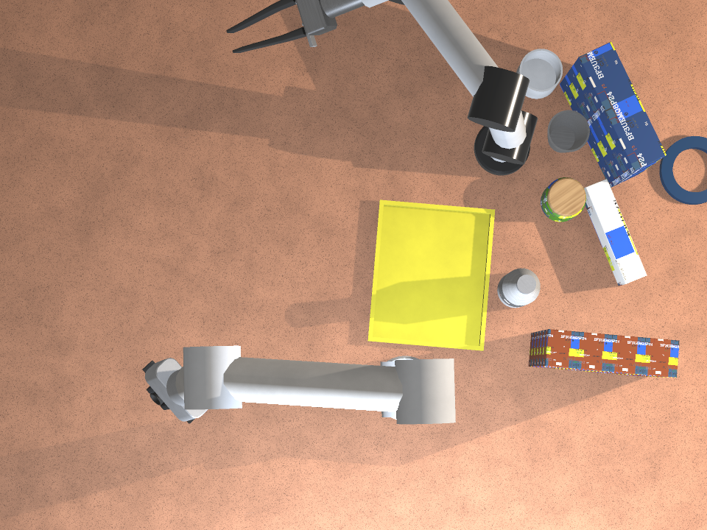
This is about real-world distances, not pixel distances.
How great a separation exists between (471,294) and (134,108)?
0.65 metres

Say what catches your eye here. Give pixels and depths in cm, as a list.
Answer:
- box [612, 115]: 307.4 cm
- cup [568, 132]: 336.4 cm

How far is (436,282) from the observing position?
335.2 cm

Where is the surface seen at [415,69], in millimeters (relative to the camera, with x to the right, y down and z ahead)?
(106, -332, 3375)

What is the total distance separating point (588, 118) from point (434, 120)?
27.5 centimetres

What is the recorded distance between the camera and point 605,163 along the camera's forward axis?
10.826 ft

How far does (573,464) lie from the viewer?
3.34m

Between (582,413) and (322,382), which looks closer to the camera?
(322,382)

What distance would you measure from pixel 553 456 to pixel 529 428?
0.06m

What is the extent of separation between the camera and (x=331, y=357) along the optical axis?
10.988 feet

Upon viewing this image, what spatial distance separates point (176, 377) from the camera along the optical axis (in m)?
2.90

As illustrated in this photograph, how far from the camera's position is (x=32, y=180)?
336.6 centimetres

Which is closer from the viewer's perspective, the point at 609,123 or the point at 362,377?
the point at 362,377

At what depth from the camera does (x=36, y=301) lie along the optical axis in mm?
3355

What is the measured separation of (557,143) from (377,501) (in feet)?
2.21

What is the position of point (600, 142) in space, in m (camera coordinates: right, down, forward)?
(0.403, -0.200, 3.246)

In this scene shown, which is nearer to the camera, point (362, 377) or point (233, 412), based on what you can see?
point (362, 377)

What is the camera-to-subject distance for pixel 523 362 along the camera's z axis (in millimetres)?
3348
